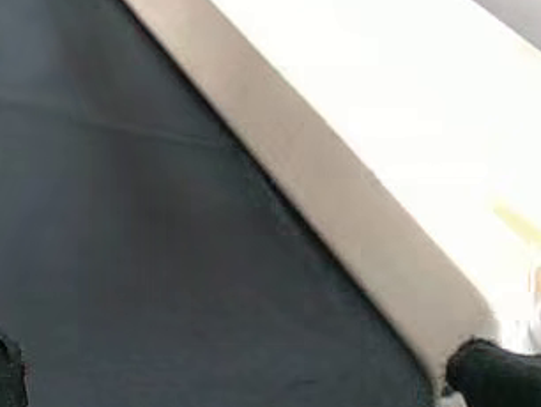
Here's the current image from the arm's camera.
Prompt: How far back from the lens is point <220, 347>? Tell me briefly.
Response: It's roughly 7.4 inches from the lens.

Prompt: What's the straight distance from point <13, 197> over to point <386, 197>? Tell me briefly.
Response: Close to 4.8 inches.

Prompt: How far from the camera would you say point <137, 206> is? Tell me briefly.
Response: About 8.7 inches.

Prompt: In this picture, how far from the camera is point <313, 181>? Tell me briefly.
Response: Its depth is about 10.5 inches.

Prompt: I want to know how far point <313, 181> is from point <137, 206>. Tell me briefly.
Response: About 2.9 inches.

Prompt: Say which is more distant from the camera: point <386, 197> or point <13, 197>. Tell me briefly.
Response: Looks like point <386, 197>.

Prompt: From the viewpoint of this shot, is point <356, 397> under 10 inches away?
Response: Yes

